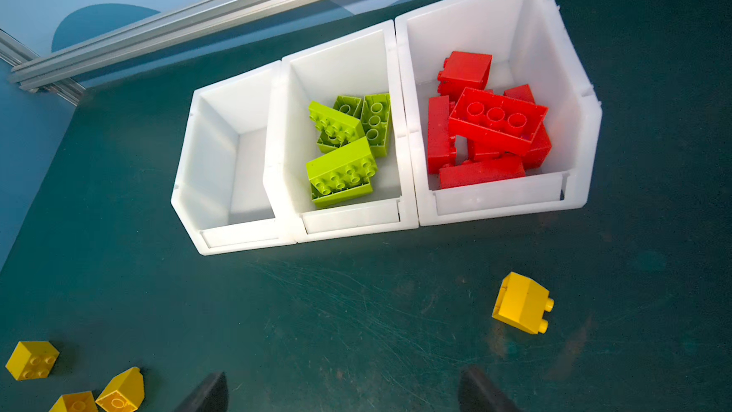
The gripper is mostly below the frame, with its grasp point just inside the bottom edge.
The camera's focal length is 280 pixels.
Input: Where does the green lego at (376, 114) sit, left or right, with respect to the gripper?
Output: right
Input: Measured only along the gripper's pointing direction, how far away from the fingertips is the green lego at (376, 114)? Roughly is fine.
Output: 27 centimetres
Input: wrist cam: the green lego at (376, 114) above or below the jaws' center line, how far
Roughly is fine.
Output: 6 centimetres up
